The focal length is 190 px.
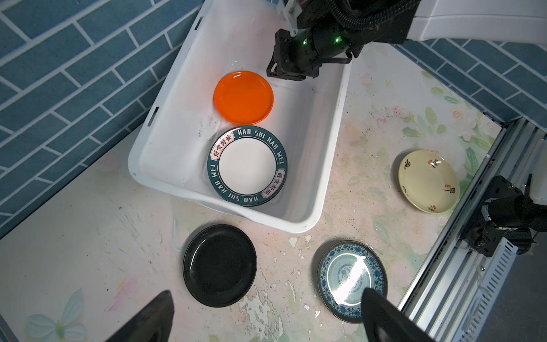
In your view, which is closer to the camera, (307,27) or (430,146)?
(307,27)

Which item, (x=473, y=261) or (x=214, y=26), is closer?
(x=214, y=26)

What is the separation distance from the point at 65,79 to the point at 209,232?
0.35 m

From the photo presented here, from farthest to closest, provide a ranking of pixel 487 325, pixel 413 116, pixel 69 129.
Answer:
pixel 413 116, pixel 487 325, pixel 69 129

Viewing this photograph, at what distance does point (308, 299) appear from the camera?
1.318ft

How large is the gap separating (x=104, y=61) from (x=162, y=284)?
0.41 m

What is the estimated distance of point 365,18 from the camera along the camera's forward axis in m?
0.23

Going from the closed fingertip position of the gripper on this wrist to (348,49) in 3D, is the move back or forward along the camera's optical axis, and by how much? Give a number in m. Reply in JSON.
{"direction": "forward", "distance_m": 0.176}

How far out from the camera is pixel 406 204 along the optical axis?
1.522 ft

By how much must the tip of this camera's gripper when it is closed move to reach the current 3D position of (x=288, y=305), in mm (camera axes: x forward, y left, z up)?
(302, -48, -178)

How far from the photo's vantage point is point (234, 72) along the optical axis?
48.3cm

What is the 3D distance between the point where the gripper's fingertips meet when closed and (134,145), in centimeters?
32.0

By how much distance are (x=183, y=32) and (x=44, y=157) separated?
0.36m

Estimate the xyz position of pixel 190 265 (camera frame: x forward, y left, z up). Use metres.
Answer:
(0.391, 0.154, -0.149)

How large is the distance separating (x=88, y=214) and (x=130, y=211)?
3.49 inches

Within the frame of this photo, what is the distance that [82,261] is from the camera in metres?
0.40

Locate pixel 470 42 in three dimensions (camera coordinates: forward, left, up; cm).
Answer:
(51.6, -54.7, 36.3)

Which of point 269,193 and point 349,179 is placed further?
point 349,179

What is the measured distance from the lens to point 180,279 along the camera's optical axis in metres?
0.40

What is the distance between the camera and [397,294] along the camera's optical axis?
0.41m

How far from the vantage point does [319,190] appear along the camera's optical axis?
12.12 inches

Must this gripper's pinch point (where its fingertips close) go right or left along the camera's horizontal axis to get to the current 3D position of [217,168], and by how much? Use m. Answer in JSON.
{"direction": "left", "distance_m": 0.108}

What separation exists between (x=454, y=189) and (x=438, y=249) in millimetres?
146

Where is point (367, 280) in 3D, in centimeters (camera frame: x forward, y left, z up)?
(41.5, -22.1, -18.8)

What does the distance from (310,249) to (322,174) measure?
18.6cm

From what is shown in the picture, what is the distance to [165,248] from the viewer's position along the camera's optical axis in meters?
0.41

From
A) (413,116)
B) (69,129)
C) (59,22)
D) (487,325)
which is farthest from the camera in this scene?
(413,116)
